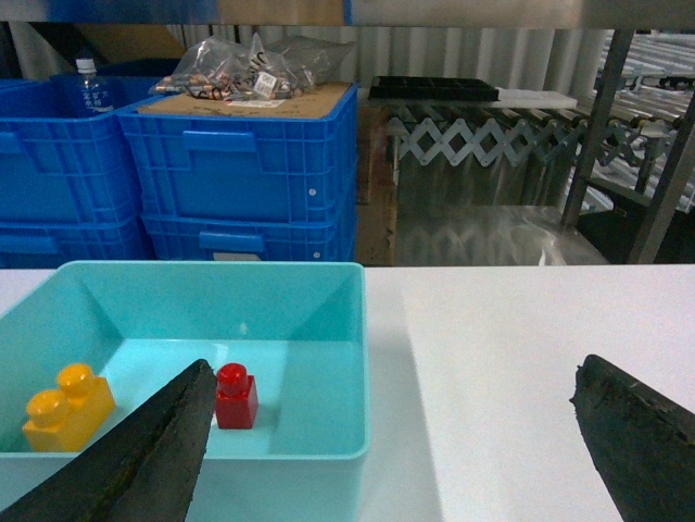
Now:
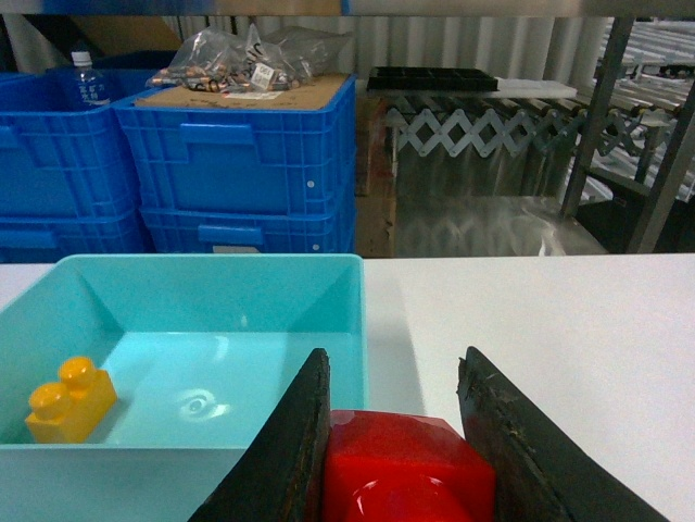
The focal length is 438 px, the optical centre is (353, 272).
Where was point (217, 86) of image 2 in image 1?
[220, 94]
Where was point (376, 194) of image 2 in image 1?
[377, 202]
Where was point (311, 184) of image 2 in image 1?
[312, 192]
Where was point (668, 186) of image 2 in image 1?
[668, 197]
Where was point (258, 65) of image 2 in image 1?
[261, 74]
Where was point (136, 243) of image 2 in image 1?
[137, 249]
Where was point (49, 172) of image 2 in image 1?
[51, 178]
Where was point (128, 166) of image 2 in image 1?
[130, 173]
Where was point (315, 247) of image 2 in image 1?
[316, 255]
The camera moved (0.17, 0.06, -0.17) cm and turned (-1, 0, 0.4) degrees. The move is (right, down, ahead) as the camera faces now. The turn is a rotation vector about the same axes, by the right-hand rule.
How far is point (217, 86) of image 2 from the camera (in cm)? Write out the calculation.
In image 1: (220, 94)
Lens distortion: small
Corrected for the turn = (220, 94) rotated by (1, 0, -0.4) degrees = (218, 86)
Shift in x = 218 − 217 = 1 px, too small to triangulate
Depth by eye ≈ 77.0 cm
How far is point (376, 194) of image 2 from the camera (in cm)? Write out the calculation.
In image 1: (377, 202)
Lens distortion: small
Corrected for the turn = (377, 202) rotated by (1, 0, -0.4) degrees = (377, 194)
Shift in x = 377 − 376 = 1 px, too small to triangulate
Depth by eye ≈ 109.5 cm
